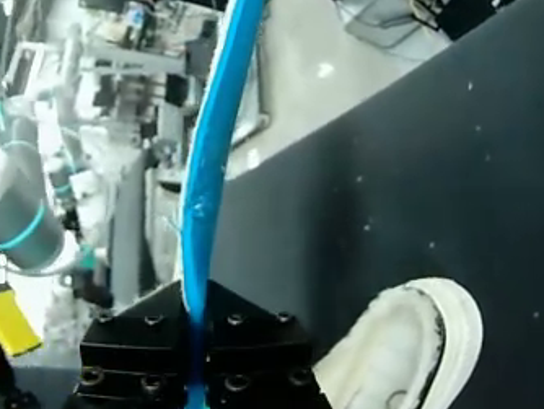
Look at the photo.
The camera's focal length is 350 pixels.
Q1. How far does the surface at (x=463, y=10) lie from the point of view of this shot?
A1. 74.2 centimetres

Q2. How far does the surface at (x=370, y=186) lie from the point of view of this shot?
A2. 28.0 centimetres

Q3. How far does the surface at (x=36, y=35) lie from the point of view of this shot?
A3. 370.8 centimetres

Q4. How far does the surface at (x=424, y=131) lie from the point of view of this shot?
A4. 23.3 centimetres

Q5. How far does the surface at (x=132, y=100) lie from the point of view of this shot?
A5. 375.3 centimetres

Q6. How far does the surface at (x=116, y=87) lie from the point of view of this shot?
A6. 344.6 centimetres

